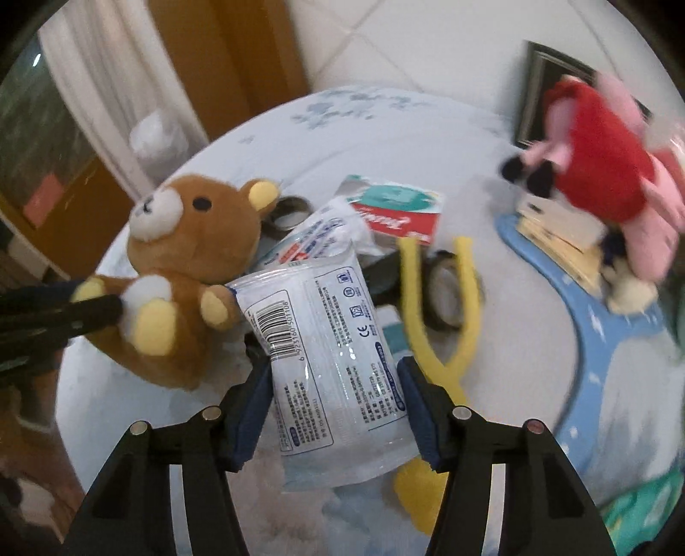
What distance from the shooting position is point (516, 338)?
168mm

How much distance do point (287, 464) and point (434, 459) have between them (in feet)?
0.20

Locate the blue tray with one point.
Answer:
(600, 342)

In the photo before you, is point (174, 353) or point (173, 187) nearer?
point (174, 353)

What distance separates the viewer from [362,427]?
0.10m

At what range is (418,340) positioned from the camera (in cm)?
14.7

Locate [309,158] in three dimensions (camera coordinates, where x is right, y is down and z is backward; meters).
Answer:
(-0.035, -0.174, -0.312)

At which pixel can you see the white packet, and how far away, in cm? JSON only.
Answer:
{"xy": [326, 338], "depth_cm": 11.0}

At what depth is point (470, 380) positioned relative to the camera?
0.16 meters

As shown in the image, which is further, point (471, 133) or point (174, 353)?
point (471, 133)

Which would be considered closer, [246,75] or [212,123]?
[246,75]

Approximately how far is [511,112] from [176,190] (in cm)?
53.8

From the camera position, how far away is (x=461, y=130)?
1.006 feet

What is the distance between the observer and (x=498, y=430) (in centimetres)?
6.3

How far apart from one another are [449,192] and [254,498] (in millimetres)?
331

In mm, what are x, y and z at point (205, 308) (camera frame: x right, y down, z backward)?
(-75, 9, -137)

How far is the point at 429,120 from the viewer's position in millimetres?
328

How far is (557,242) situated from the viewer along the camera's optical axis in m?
0.18

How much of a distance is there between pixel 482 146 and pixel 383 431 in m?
0.37
